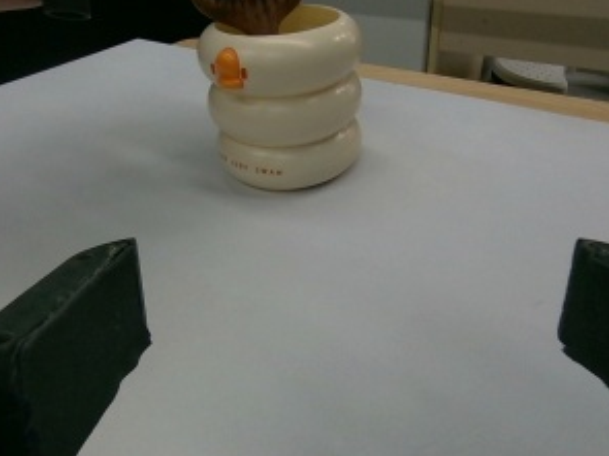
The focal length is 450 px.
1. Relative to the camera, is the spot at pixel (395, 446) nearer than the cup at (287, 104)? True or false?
true
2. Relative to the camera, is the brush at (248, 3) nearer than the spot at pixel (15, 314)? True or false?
false
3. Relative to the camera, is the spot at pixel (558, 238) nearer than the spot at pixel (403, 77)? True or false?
true
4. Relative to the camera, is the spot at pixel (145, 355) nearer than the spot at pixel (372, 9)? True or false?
true
